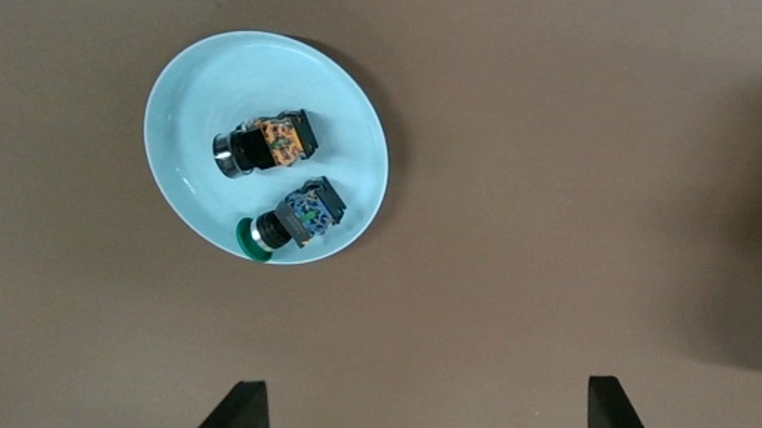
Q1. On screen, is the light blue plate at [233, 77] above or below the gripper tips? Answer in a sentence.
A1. The light blue plate at [233, 77] appears above the gripper tips in the picture.

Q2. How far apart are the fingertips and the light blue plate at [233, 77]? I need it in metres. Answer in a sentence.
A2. From the fingertips, the distance to the light blue plate comes to 0.336 m.

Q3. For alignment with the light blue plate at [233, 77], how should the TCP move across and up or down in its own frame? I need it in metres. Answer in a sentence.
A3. The in-plane displacement from the gripper axis to the light blue plate at [233, 77] amounts to 0.163 m to the left and 0.112 m up.

